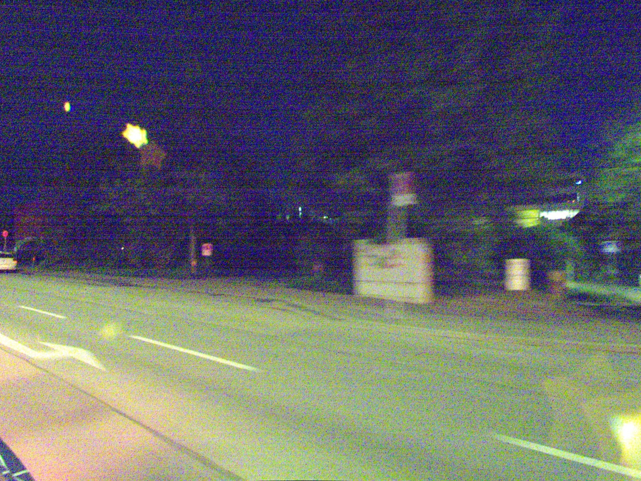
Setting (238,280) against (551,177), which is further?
(238,280)

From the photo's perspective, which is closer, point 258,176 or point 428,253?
point 428,253

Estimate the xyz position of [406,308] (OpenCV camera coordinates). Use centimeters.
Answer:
(216, 168, 1021)

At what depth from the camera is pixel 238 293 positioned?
45.3 feet

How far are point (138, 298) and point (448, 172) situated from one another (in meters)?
9.85

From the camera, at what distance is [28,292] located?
14417 millimetres

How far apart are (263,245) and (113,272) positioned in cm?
1123

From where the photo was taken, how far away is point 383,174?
11.4m

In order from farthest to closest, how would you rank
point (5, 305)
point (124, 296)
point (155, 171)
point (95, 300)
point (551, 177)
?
point (155, 171)
point (124, 296)
point (95, 300)
point (5, 305)
point (551, 177)

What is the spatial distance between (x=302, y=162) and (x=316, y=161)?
93.2 inches

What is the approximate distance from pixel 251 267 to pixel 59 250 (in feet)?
46.9

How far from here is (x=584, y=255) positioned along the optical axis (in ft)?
71.8

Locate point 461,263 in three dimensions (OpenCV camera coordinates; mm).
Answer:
(3894, 607, 11209)

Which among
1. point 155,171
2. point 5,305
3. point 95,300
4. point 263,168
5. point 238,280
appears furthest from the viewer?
point 263,168

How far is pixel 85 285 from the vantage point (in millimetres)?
17352

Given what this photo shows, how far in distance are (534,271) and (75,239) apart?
29515 mm

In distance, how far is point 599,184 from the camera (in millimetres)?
16393

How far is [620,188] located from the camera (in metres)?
15.3

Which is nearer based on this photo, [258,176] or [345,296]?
[345,296]

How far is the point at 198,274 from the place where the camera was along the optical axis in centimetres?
1880

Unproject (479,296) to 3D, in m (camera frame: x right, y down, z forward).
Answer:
(4.52, 1.55, 11.61)

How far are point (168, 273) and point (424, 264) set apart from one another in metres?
13.0

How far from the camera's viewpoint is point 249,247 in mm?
28056
